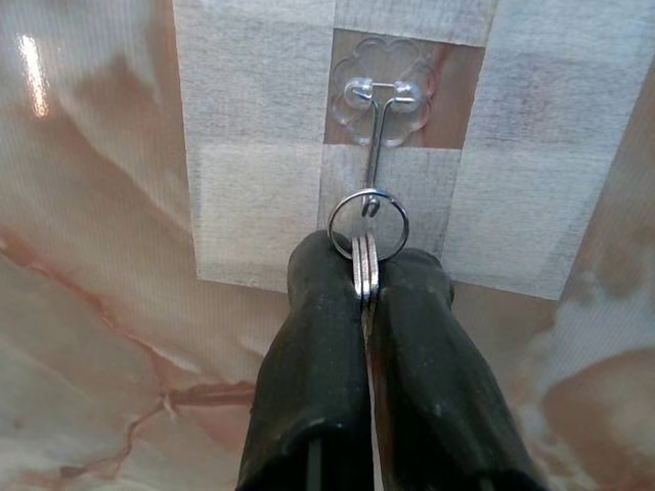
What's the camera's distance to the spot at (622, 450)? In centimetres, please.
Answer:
13.9cm.
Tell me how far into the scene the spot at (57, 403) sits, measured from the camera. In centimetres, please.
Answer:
15.2cm.
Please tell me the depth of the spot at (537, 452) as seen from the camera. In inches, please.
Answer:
5.6in.
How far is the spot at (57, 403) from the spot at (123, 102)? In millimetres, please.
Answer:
121mm.
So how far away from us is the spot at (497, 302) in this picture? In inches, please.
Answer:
4.4in.
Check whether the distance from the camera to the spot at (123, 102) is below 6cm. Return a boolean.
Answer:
False
